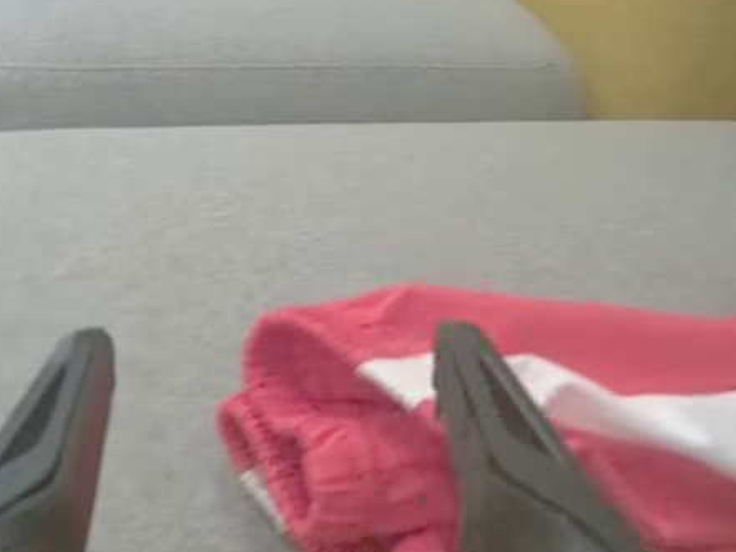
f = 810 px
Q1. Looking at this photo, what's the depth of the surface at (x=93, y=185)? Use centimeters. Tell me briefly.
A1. The surface at (x=93, y=185) has a depth from the camera of 35.9 cm.

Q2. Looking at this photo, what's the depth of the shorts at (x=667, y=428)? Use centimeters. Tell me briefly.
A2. The shorts at (x=667, y=428) has a depth from the camera of 20.6 cm.

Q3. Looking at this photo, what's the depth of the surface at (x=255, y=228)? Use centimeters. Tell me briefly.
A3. The surface at (x=255, y=228) has a depth from the camera of 34.3 cm.

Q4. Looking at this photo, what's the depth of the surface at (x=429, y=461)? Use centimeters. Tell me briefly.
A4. The surface at (x=429, y=461) has a depth from the camera of 18.7 cm.

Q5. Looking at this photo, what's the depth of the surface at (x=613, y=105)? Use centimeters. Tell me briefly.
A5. The surface at (x=613, y=105) has a depth from the camera of 77.0 cm.

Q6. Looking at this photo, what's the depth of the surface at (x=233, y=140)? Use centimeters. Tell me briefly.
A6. The surface at (x=233, y=140) has a depth from the camera of 42.1 cm.

